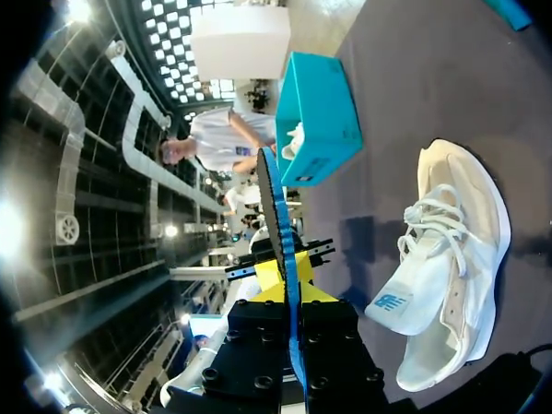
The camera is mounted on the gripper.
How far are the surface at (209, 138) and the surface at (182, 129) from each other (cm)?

737 cm

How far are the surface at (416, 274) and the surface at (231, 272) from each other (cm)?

21 cm

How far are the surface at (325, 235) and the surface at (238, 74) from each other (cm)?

647 cm

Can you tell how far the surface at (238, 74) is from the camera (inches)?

203 in

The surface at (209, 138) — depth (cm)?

115 cm

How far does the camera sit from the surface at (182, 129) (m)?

7.00 m

